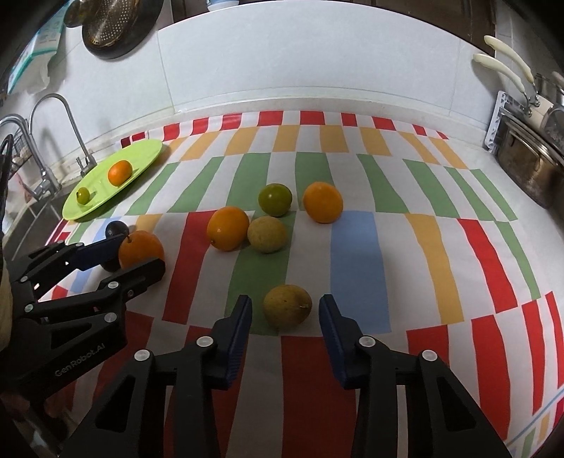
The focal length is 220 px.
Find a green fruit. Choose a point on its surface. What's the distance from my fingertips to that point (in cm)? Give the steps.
Where the fingertips would meet: pixel (287, 302), depth: about 12.9 cm
Green fruit: pixel (275, 197), depth: about 17.4 cm
Forward = object depth - fingertip depth = 17.4 - 12.9 = 4.5 cm
Right of the fingertips: about -0.9 cm
Down from the fingertips: about -7.3 cm
Straight-line distance = sqrt(forward^2 + right^2 + down^2) = sqrt(4.5^2 + (-0.9)^2 + (-7.3)^2) = 8.6 cm
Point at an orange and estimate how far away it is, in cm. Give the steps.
Pixel: (322, 199)
Edge pixels: (307, 187), (338, 217)
Size in pixels = sqrt((338 - 307)^2 + (217 - 187)^2) = 43 px
Real size: about 3.5 cm
Depth = focal length * real size / size in pixels = 220 * 3.5 / 43 = 17.9 cm
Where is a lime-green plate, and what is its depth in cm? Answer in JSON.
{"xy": [140, 153], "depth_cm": 31.1}
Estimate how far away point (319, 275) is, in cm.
14.9
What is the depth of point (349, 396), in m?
0.096
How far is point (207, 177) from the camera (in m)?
0.240
